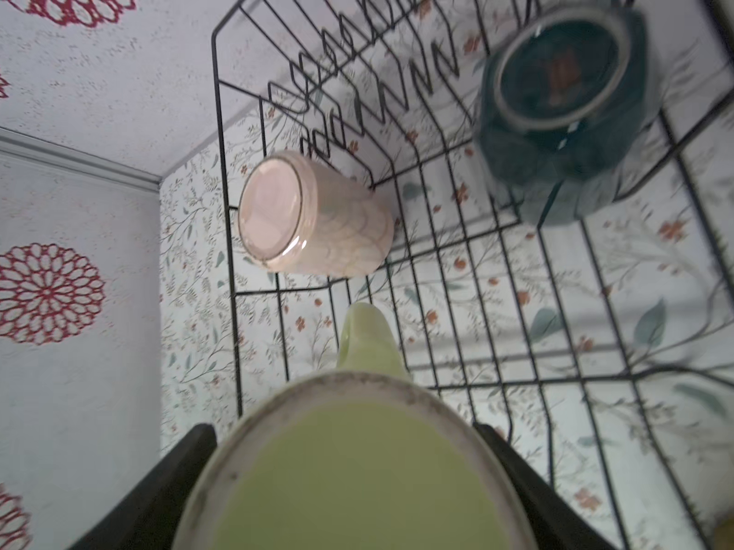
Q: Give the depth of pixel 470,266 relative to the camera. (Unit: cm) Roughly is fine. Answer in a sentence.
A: From where the picture was taken, pixel 470,266 is about 28 cm away.
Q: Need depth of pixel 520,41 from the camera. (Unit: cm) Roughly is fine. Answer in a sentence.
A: The estimated depth of pixel 520,41 from the camera is 14 cm.
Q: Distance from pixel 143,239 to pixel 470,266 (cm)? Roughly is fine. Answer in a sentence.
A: The estimated distance from pixel 143,239 to pixel 470,266 is 71 cm.
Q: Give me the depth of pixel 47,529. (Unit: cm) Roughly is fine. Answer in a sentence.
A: In camera coordinates, pixel 47,529 has a depth of 47 cm.
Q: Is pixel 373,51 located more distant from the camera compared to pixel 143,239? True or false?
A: False
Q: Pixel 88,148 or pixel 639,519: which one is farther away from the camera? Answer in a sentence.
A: In this photo, of pixel 88,148 and pixel 639,519, the more distant one is pixel 88,148.
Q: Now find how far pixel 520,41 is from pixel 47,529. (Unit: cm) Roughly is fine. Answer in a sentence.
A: The direct distance between pixel 47,529 and pixel 520,41 works out to 83 cm.
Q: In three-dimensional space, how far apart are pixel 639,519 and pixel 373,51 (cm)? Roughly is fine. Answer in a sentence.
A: The estimated distance from pixel 373,51 to pixel 639,519 is 45 cm.
